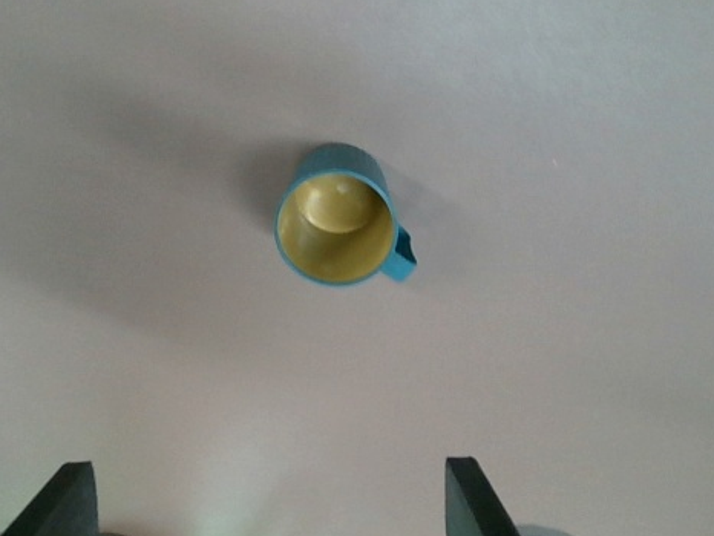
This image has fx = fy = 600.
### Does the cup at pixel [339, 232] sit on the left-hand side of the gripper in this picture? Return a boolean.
false

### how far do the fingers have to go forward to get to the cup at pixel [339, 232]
0.321 m

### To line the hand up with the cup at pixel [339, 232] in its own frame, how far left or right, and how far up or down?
right: 0.037 m, then up: 0.040 m

